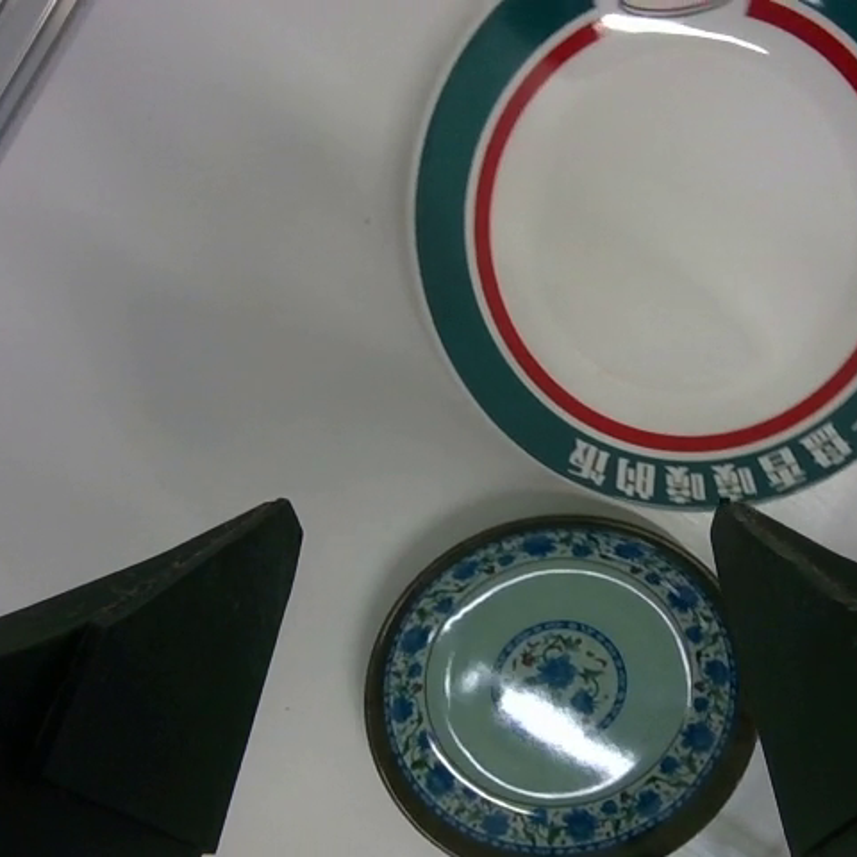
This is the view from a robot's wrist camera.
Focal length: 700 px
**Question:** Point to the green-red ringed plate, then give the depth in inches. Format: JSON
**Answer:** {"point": [697, 232], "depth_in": 10.0}

